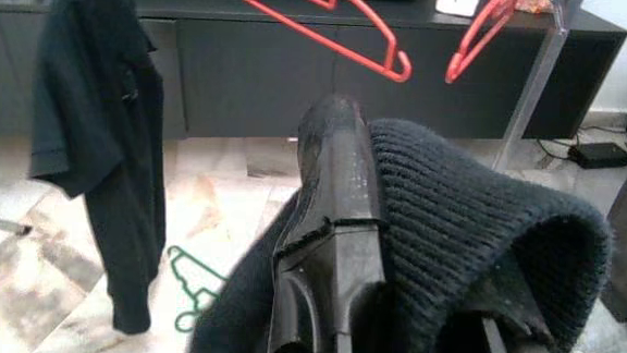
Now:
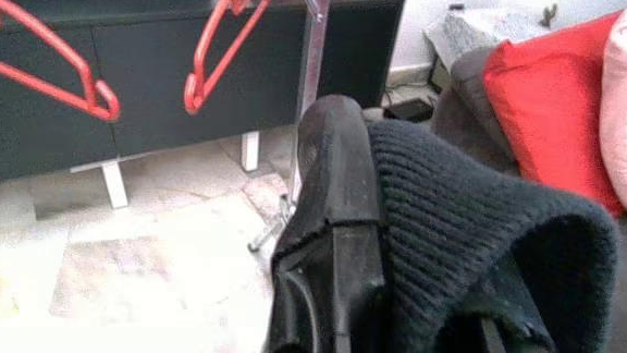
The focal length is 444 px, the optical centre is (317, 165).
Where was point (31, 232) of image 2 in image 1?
[243, 184]
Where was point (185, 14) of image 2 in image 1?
[411, 24]
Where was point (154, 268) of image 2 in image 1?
hidden
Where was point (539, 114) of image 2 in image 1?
out of view
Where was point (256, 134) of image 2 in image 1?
hidden
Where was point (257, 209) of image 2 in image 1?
hidden
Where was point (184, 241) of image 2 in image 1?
hidden
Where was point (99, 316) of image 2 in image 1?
hidden
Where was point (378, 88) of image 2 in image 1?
[575, 121]
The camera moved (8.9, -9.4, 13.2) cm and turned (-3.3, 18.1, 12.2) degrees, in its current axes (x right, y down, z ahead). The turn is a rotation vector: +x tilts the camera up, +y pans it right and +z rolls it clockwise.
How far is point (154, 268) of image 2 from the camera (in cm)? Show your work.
In image 1: hidden, so can't triangulate
Estimated depth ≈ 107.2 cm
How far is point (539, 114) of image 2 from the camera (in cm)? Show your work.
In image 1: out of view, so can't triangulate
Estimated depth ≈ 73.2 cm
